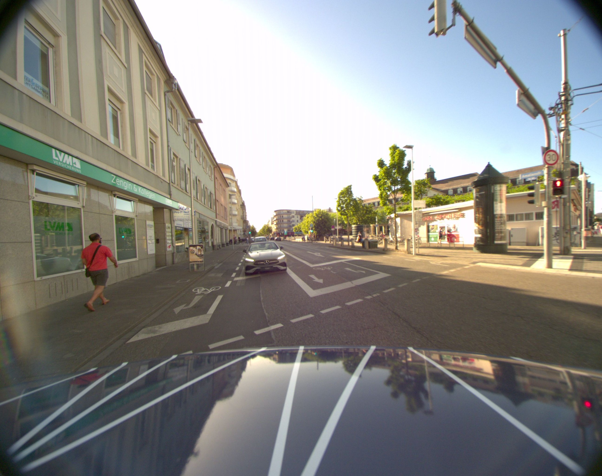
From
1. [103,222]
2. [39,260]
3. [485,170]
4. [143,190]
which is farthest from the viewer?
[485,170]

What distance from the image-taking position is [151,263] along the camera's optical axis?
1001cm

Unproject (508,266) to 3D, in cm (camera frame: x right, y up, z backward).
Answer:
(848, -107, -868)

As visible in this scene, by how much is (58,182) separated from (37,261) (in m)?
2.00

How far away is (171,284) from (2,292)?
147 inches

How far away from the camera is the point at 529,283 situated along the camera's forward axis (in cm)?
593

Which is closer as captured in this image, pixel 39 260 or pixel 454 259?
pixel 39 260

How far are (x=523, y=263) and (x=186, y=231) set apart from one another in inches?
764

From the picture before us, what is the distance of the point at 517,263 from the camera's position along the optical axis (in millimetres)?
9199

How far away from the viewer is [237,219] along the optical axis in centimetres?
5761

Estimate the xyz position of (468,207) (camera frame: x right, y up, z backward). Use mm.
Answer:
(15717, 3120, -19942)

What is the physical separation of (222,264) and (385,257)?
10383mm

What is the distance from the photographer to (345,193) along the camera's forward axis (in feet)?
81.8

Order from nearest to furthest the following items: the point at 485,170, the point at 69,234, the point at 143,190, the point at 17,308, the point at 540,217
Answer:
1. the point at 17,308
2. the point at 69,234
3. the point at 143,190
4. the point at 485,170
5. the point at 540,217

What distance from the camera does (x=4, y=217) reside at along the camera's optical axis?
4233 millimetres

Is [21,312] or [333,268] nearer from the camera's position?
[21,312]

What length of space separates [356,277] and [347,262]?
3.80 metres

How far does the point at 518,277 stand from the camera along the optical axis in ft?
22.2

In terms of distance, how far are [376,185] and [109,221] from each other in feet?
56.0

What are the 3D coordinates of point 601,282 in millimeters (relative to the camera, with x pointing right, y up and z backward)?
(8303, -1164, -5872)

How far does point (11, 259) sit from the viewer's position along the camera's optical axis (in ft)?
14.2

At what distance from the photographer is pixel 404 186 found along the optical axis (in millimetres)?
16356
